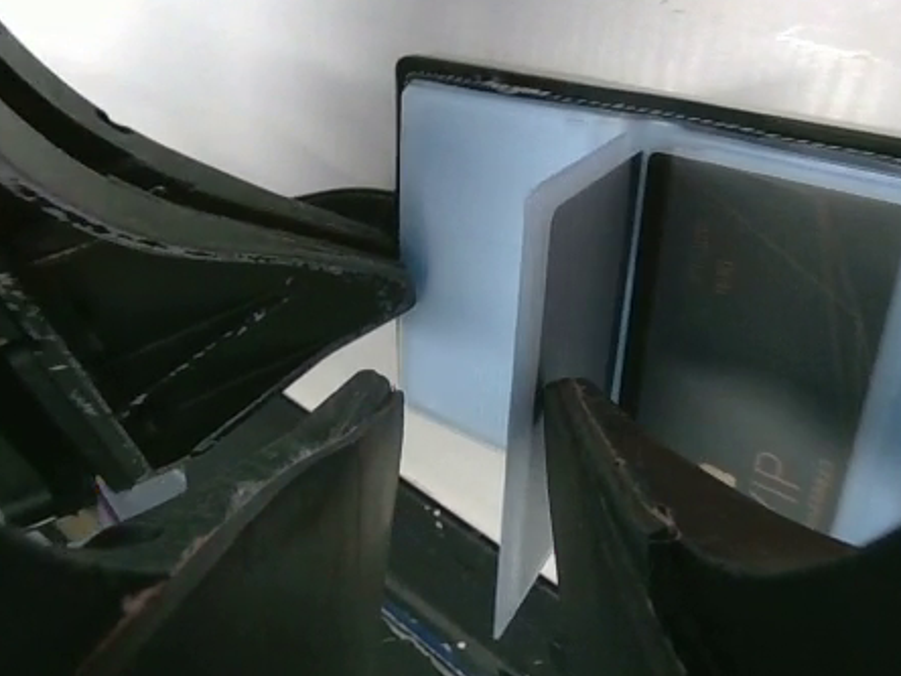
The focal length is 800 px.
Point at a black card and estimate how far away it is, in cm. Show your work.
Position in the image: (766, 275)
Edge pixels: (633, 310), (871, 369)
Size in pixels = √((871 − 633)² + (369 − 310)²) = 245 px
True size ≈ 5.1 cm
Distance from the camera = focal length × true size / size in pixels = 800 × 5.1 / 245 = 16.7 cm
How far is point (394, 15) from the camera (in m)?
0.214
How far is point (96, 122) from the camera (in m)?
0.172
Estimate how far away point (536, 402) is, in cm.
15.2
